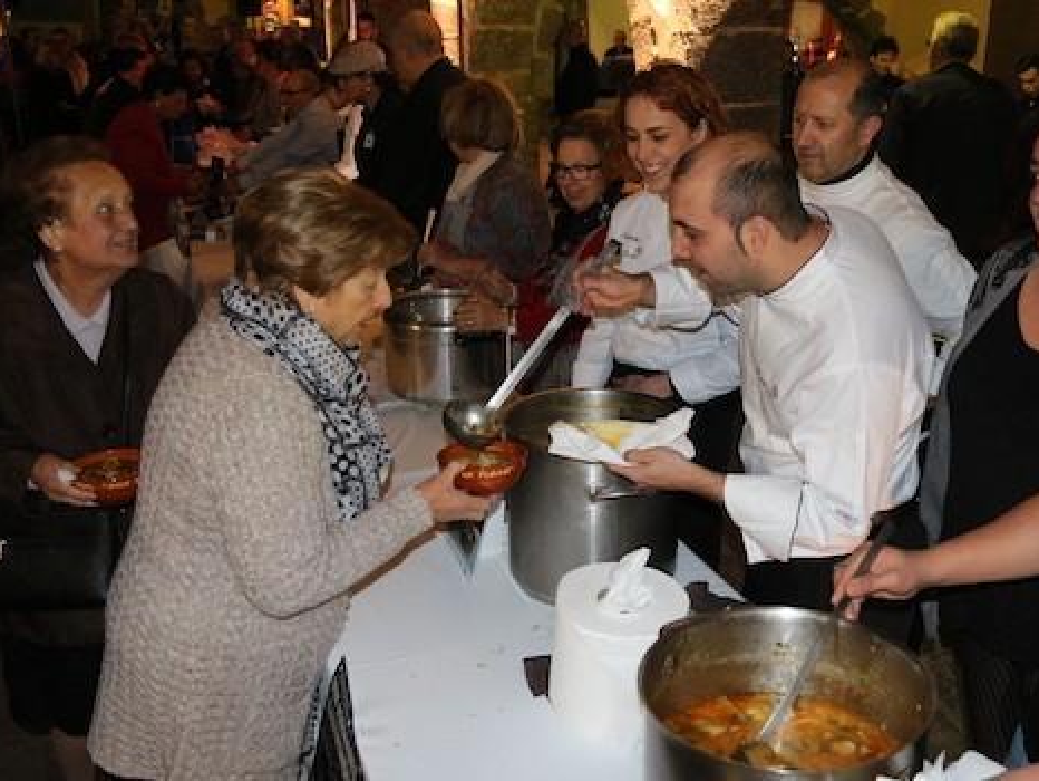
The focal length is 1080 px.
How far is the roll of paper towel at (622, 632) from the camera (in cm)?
159.5
